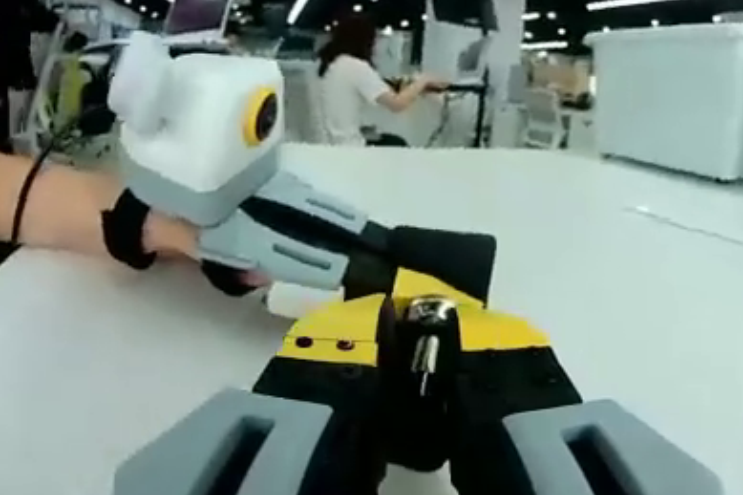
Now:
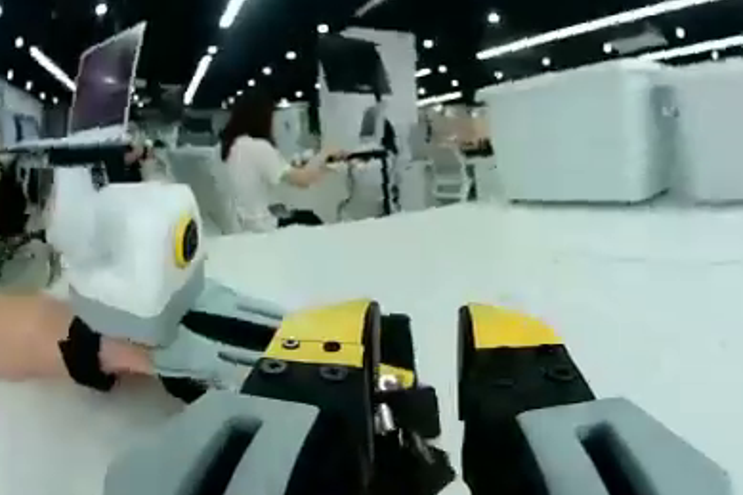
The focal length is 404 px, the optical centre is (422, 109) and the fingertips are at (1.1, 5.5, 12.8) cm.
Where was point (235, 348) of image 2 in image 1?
[295, 242]
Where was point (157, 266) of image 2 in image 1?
[222, 138]
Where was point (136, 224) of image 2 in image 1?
[205, 91]
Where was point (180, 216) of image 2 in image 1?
[257, 89]
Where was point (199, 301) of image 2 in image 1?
[266, 188]
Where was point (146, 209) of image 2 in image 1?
[218, 76]
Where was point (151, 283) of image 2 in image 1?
[213, 156]
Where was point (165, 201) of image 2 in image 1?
[241, 71]
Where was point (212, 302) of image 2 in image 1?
[281, 192]
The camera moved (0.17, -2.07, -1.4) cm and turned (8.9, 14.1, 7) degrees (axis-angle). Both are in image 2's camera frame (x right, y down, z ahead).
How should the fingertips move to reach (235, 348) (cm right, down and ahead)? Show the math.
Match in image 1: (295, 242)
Lens distortion: too large to triangulate
Depth by eye ≈ 15.7 cm
Right of the camera ≈ -9.2 cm
Down from the camera ≈ 11.7 cm
From the fingertips = (right, down, depth) - fingertips = (-9.2, 11.7, 15.7) - (1.1, 5.5, 12.8) = (-10.3, 6.2, 2.9) cm
Would closing now pinch that exact spot? no
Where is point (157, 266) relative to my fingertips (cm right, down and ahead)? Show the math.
Match in image 1: (222, 138)
Lens distortion: too large to triangulate
Depth by eye ≈ 13.7 cm
Right of the camera ≈ -11.4 cm
Down from the camera ≈ 6.8 cm
From the fingertips = (right, down, depth) - fingertips = (-11.4, 6.8, 13.7) - (1.1, 5.5, 12.8) = (-12.5, 1.3, 0.9) cm
Would closing now pinch that exact spot? no
